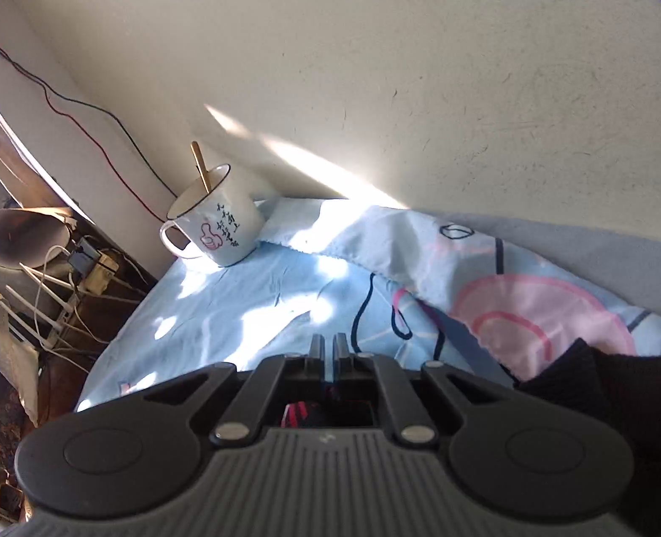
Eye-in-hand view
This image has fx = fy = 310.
- So which is further, the spot at (260, 15) or the white mug at (214, 223)?
= white mug at (214, 223)
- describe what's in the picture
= A dark gripper faces a white mug with a stick-like handle poking out of it, sitting on light blue patterned fabric against a pale wall, with wires and clutter off to the left.
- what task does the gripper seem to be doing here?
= Probably reaching for the mug
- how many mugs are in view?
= There is one mug.
